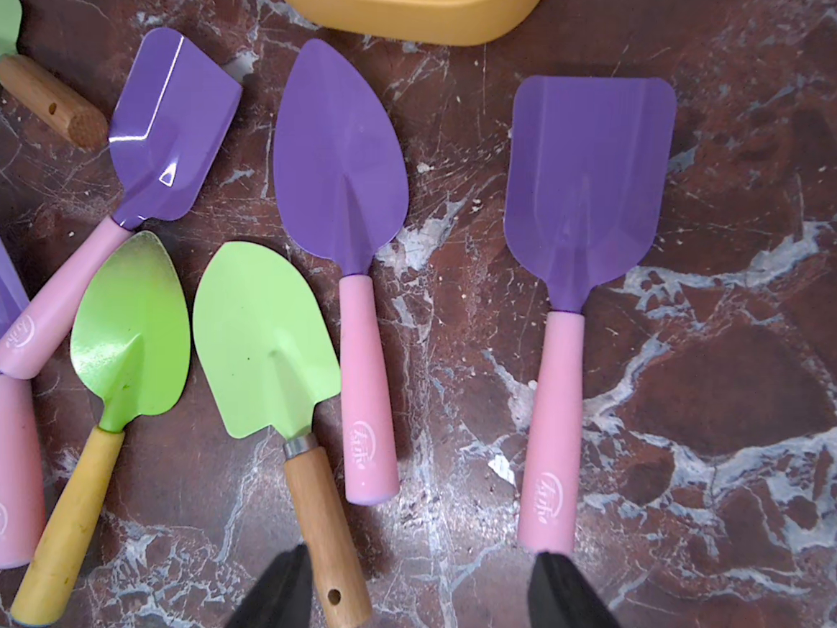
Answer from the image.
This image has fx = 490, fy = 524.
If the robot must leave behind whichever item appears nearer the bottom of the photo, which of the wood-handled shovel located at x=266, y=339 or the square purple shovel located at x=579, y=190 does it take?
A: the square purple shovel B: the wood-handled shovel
A

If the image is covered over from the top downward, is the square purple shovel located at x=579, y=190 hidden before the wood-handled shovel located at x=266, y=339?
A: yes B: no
A

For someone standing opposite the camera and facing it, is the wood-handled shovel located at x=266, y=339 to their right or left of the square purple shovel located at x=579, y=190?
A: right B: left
A

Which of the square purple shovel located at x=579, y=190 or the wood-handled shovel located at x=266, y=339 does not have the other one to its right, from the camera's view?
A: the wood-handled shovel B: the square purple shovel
B

